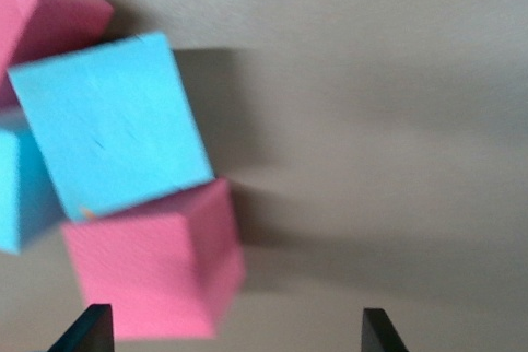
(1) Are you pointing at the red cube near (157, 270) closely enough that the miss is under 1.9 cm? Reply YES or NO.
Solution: NO.
